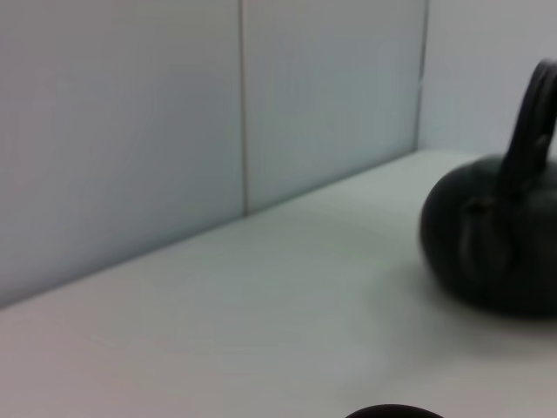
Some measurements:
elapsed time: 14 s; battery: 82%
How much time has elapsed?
The elapsed time is 14 seconds.
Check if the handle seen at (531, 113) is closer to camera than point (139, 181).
Yep
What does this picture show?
A blurry, dark rounded object with an upright handle sits on a pale surface beside a light tiled or panelled wall, with the top of another dark object at the bottom edge.
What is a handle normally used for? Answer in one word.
Holding
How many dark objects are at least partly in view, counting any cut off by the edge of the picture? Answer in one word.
Two
